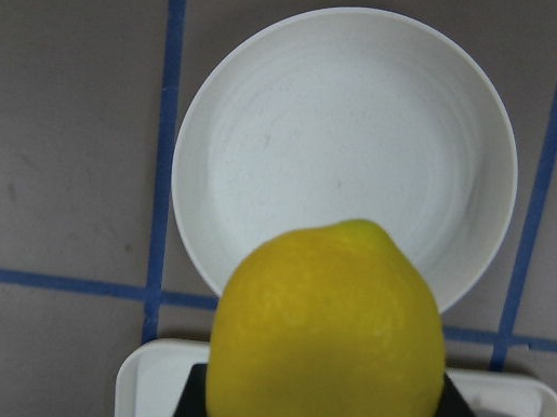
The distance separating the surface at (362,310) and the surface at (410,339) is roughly 14 mm.
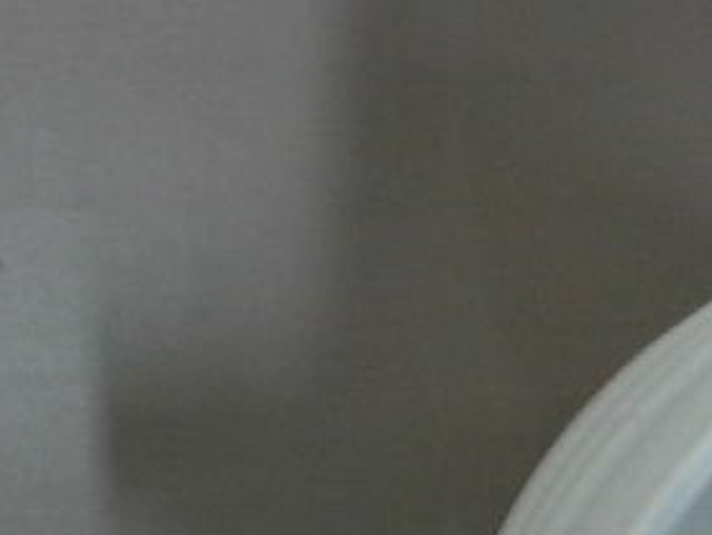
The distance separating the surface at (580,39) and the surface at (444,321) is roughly 49 mm.
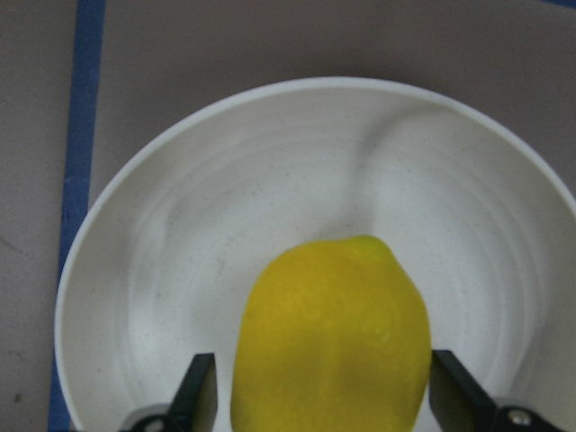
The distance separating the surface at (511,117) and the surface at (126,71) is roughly 144 mm.
